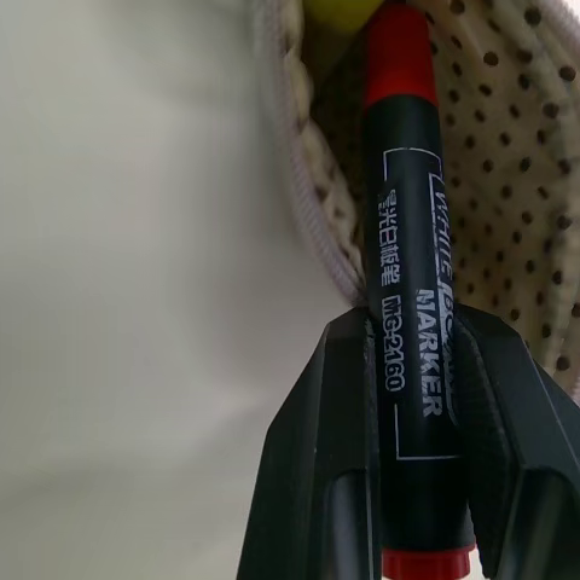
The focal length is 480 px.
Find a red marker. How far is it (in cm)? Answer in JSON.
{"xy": [404, 242], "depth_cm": 9.6}
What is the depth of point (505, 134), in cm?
12.7
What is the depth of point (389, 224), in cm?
9.8
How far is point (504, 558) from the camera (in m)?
0.064
